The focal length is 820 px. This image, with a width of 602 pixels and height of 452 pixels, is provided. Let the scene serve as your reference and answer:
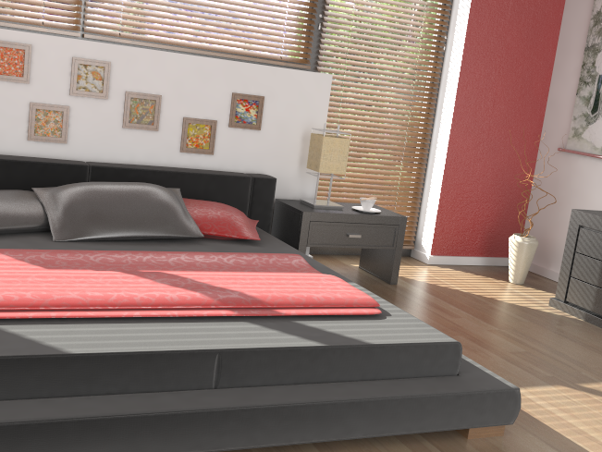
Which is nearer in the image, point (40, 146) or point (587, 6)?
point (40, 146)

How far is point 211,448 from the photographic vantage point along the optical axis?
2.39 meters

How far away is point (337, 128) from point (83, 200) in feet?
6.89

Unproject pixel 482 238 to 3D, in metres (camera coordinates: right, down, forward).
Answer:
(1.31, 0.09, 5.89)

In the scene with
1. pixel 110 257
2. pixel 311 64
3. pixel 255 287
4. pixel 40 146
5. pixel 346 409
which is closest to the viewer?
pixel 346 409

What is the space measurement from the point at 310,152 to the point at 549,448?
99.0 inches

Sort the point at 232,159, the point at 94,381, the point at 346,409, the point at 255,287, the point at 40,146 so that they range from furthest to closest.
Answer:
1. the point at 232,159
2. the point at 40,146
3. the point at 255,287
4. the point at 346,409
5. the point at 94,381

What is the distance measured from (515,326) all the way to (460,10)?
2297mm

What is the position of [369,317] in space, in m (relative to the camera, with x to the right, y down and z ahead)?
(0.26, 0.34, 3.07)

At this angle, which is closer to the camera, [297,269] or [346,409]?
[346,409]

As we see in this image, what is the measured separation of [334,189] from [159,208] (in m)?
1.82

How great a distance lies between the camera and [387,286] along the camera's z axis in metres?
4.93

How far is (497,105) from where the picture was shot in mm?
5703

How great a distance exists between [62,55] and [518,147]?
3212mm

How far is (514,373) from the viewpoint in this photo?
3.60m

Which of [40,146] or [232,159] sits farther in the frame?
[232,159]

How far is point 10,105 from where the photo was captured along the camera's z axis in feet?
14.0

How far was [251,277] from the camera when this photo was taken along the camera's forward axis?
10.6 feet

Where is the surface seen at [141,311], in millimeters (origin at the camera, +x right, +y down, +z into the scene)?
(-529, 282, 2722)

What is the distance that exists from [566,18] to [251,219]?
2875mm

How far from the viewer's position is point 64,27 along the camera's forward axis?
4559mm

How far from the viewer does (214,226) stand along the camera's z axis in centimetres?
408

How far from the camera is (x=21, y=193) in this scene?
3861 mm
